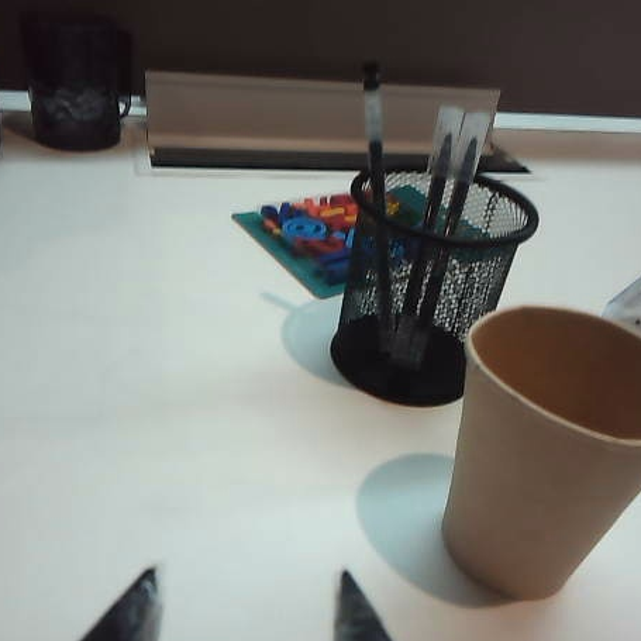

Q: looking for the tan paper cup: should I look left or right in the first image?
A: right
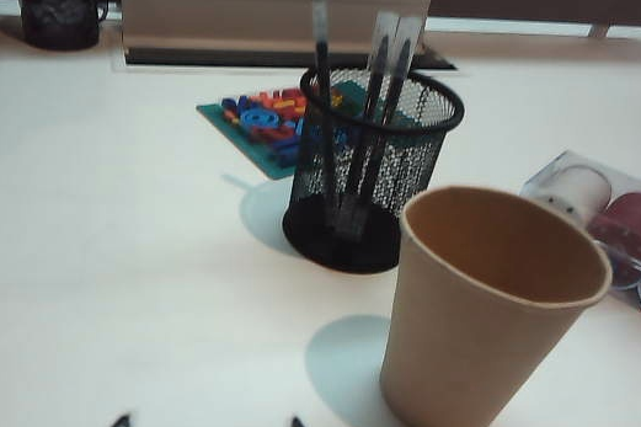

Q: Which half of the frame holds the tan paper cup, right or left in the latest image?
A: right
